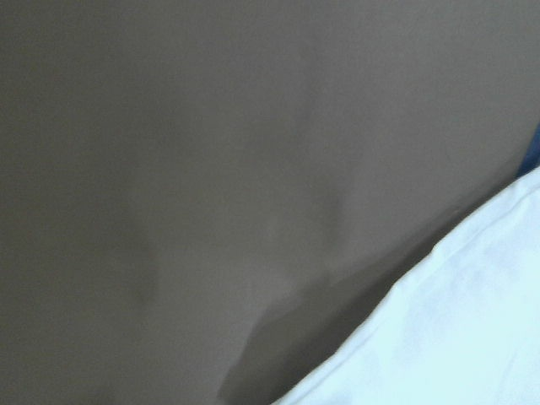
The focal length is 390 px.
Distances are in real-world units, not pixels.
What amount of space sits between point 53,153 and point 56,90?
0.026m

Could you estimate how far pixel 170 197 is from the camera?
176 mm

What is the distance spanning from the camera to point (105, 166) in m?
0.169

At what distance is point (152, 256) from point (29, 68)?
0.093 m

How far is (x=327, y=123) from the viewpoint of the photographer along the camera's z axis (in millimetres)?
184

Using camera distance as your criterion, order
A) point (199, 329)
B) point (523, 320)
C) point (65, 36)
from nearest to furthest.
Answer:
1. point (65, 36)
2. point (199, 329)
3. point (523, 320)

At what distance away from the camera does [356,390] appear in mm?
204

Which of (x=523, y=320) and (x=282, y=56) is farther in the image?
(x=523, y=320)

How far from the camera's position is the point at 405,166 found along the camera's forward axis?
19.3 cm

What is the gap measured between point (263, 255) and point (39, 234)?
0.324 ft

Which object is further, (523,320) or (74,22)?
(523,320)

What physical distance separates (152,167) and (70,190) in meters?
0.036

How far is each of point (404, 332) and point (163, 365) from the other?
0.406 ft

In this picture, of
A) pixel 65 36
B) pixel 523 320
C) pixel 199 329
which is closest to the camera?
pixel 65 36

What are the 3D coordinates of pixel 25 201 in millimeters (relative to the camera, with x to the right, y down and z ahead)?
(-103, -2, 166)

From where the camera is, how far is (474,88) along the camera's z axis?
19.2cm

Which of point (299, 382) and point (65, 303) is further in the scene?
point (299, 382)

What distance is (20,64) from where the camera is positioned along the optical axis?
158 millimetres

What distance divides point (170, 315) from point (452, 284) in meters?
0.146

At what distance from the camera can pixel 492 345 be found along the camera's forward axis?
21.6 centimetres

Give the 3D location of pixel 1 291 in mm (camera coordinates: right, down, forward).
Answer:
(-117, 38, 169)

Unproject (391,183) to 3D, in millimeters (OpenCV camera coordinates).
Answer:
(59, -11, 193)

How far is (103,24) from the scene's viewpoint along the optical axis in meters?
0.165
